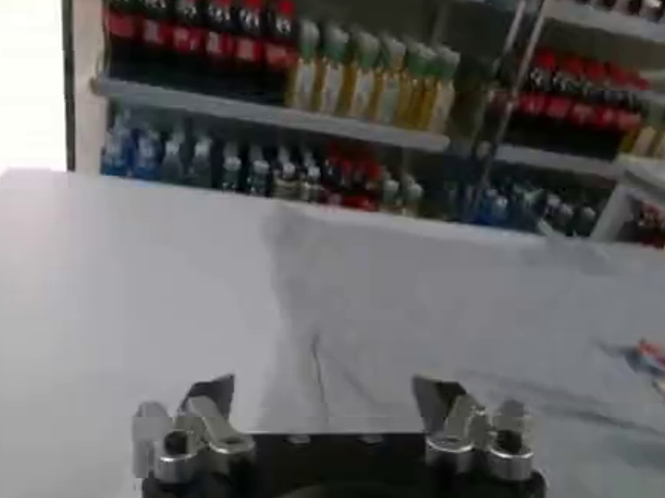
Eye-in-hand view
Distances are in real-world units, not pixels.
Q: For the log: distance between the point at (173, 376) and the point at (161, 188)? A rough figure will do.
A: 0.3 m
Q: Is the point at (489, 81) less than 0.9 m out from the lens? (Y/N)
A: N
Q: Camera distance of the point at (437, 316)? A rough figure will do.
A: 0.4 m
